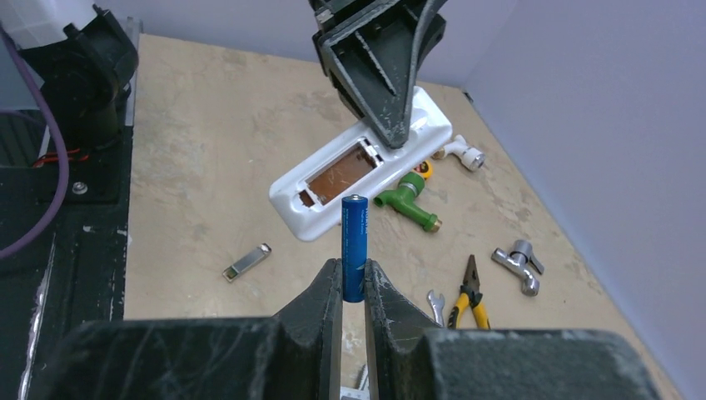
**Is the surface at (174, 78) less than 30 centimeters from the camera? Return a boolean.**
False

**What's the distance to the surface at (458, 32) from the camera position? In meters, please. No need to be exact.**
0.82 meters.

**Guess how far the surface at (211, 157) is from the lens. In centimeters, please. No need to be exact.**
48 centimeters.

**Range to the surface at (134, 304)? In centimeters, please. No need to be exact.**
34 centimeters.

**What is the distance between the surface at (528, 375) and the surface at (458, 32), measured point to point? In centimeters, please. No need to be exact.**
91 centimeters.

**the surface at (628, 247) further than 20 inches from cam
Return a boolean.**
True

